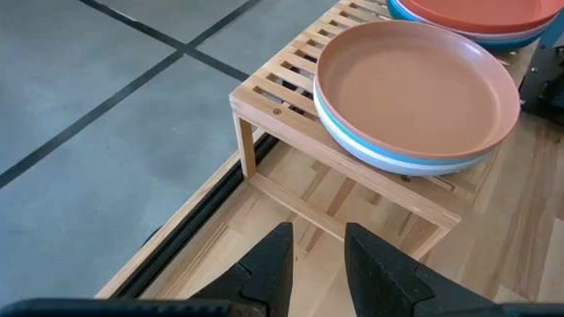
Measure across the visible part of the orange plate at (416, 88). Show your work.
Real span ≈ 18.3 cm
Edge pixels: (318, 66), (518, 113)
Span in pixels = √((518 − 318)² + (113 − 66)²) = 205 px
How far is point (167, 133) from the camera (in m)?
1.65
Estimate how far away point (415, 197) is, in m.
0.28
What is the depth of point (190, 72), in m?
1.93
